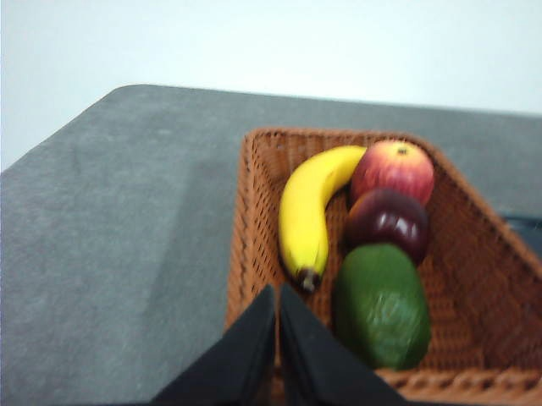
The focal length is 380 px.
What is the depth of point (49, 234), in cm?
32.2
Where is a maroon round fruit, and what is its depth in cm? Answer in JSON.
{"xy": [389, 222], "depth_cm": 27.2}
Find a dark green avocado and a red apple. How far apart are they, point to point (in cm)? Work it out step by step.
Dark green avocado: pixel (381, 306), depth: about 21.0 cm
Red apple: pixel (393, 168), depth: about 31.8 cm
Offset in the image plane: about 9.4 cm
Depth offset = 31.8 - 21.0 = 10.8 cm
Distance = sqrt(offset in the image plane^2 + depth offset^2) = sqrt(9.4^2 + 10.8^2) = 14.3 cm
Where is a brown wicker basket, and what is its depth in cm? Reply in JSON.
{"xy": [483, 262], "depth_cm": 27.0}
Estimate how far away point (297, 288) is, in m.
0.272
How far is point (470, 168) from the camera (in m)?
0.500
